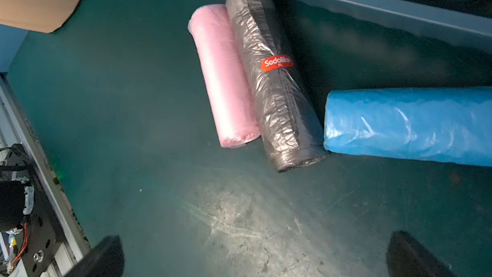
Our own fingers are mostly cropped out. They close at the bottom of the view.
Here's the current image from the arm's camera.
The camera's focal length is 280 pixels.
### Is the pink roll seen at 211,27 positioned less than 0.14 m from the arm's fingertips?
No.

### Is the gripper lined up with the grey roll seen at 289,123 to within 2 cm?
No.

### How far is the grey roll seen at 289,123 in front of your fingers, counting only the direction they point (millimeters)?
114 mm.

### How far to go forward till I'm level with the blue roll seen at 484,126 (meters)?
Something like 0.071 m.

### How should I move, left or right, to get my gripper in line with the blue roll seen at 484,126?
Right, that's it.

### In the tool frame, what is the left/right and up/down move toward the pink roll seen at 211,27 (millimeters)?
Shift 35 mm left and 25 mm up.

